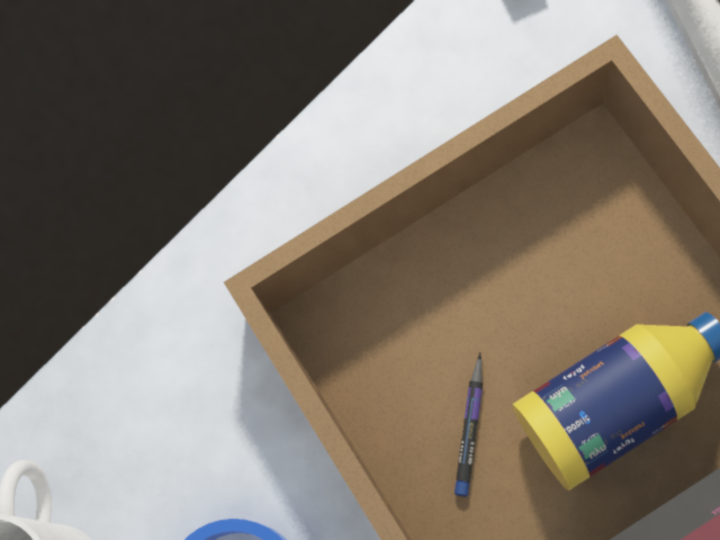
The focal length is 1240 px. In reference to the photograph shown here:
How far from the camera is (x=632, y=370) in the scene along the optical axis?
755 millimetres

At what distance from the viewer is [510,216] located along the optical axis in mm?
854

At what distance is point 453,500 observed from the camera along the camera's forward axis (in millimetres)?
809

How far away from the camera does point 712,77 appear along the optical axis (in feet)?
2.805

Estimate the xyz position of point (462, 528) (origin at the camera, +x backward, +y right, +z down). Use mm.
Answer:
(-803, 67, 167)

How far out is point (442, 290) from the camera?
0.845 meters

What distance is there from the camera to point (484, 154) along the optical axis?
0.819m

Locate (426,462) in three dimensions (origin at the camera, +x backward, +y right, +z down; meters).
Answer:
(-0.817, 0.044, 0.127)

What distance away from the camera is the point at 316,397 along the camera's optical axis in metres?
0.763

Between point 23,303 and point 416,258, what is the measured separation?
664 mm

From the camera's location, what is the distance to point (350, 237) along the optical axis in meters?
0.811

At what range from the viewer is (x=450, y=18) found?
90.0 centimetres

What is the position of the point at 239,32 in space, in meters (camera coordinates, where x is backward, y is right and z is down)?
(-1.310, -0.128, -0.251)

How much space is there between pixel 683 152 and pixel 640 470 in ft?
0.674

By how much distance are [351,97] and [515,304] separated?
19.3 centimetres

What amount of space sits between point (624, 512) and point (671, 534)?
8.0 centimetres
